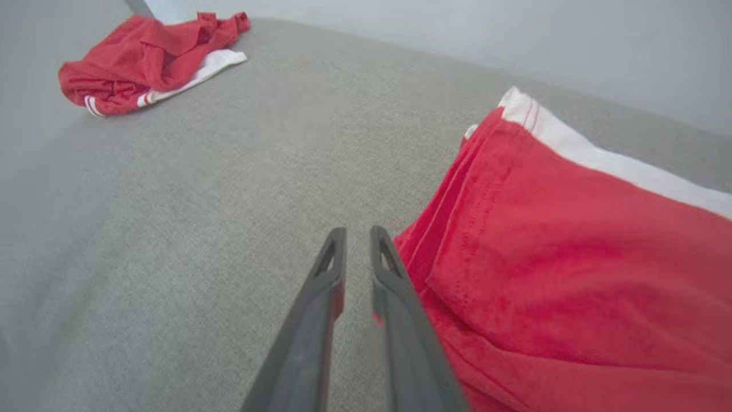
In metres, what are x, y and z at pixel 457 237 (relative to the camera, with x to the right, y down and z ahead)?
(0.044, 0.015, 0.134)

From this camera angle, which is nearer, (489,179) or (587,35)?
(489,179)

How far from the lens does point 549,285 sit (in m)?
0.123

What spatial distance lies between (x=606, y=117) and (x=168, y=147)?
384 mm

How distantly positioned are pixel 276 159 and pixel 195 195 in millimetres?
71

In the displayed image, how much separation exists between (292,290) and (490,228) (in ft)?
0.386

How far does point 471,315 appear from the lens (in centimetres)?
12.0

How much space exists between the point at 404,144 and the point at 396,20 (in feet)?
1.177

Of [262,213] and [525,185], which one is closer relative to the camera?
[525,185]

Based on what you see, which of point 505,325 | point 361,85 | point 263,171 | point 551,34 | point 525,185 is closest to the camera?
point 505,325

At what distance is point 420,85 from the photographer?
0.270 m

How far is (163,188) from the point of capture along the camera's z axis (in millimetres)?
239

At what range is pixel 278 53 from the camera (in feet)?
1.149

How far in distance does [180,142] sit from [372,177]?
198 mm

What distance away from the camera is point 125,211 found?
0.774 feet

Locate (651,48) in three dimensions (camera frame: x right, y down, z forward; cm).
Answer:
(32.0, -17.7, 30.7)

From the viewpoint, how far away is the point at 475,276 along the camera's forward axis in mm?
127

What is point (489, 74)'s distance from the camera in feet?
0.903

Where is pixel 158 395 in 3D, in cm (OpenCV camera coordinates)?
(-12.3, 11.2, 15.2)

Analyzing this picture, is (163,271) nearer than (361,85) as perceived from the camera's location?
Yes

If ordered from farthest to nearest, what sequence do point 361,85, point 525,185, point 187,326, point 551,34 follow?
point 551,34, point 361,85, point 187,326, point 525,185

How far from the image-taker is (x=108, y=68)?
31.2 cm

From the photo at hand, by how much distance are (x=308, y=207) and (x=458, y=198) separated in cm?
10.5
